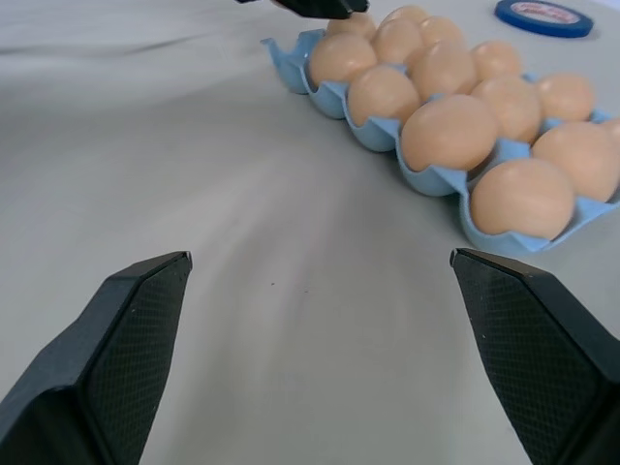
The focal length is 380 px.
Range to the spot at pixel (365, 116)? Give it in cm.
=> Around 20.0cm.
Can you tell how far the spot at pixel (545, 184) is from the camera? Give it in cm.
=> Around 14.6cm.
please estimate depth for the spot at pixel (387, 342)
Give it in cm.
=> Somewhere near 14.0cm.
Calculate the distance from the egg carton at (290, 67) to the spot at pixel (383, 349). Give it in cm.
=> Straight line: 19.0cm.
